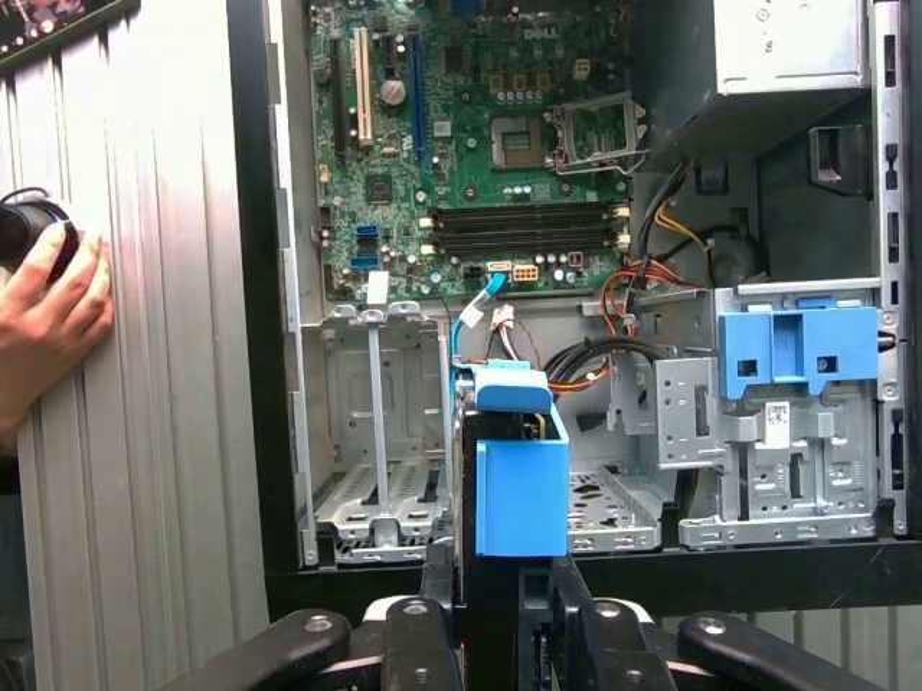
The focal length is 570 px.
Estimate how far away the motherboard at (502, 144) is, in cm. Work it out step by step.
True span ≈ 24.6 cm
Edges: (317, 151), (638, 139)
Span in pixels = sqrt((638 - 317)^2 + (151 - 139)^2) = 321 px
Depth = focal length * true span / span in pixels = 570 * 24.6 / 321 = 43.7 cm
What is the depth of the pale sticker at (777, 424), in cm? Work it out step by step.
True span ≈ 2.5 cm
Edges: (777, 402), (777, 448)
Span in pixels = 448 - 402 = 46 px
Depth = focal length * true span / span in pixels = 570 * 2.5 / 46 = 31.0 cm
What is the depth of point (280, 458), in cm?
29.9
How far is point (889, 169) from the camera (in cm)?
29.7
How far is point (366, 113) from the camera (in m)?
0.43
